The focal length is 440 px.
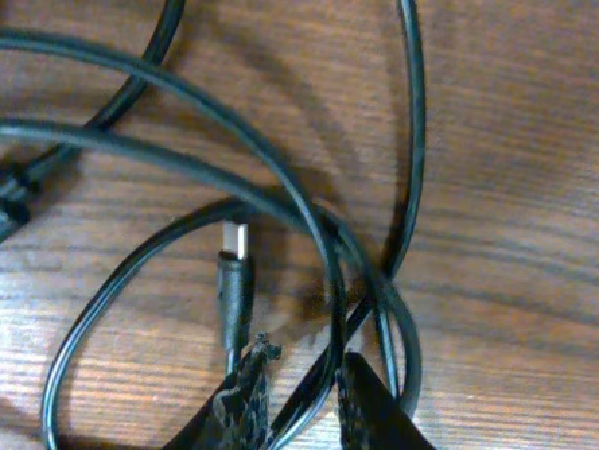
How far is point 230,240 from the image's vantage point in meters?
0.097

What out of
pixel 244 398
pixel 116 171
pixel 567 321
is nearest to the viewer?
pixel 244 398

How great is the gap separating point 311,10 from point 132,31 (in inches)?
1.47

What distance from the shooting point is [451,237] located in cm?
10.8

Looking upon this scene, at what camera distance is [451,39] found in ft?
0.316

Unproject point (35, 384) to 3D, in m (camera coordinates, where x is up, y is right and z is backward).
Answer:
(-0.038, -0.063, -0.106)

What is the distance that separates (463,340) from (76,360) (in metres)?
0.098

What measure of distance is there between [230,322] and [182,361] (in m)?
0.020

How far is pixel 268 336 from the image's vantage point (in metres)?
0.109

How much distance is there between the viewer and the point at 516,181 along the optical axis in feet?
0.350

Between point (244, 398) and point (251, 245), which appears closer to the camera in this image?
point (244, 398)

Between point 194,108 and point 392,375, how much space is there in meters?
0.081

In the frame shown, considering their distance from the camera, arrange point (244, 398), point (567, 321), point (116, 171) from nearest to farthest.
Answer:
point (244, 398)
point (116, 171)
point (567, 321)

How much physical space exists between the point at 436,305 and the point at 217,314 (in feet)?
0.183

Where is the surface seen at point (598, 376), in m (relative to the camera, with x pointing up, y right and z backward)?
(-0.044, 0.088, -0.125)

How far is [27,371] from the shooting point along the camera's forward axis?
4.12 inches

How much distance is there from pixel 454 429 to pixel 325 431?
0.038 meters

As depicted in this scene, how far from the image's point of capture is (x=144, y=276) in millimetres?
102

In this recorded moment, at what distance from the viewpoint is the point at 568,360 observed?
0.122 m

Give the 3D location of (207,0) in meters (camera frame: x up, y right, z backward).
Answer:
(0.046, -0.019, -0.089)

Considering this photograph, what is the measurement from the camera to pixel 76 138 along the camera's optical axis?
86mm

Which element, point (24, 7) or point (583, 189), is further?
point (583, 189)

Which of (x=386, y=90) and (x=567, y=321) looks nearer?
(x=386, y=90)
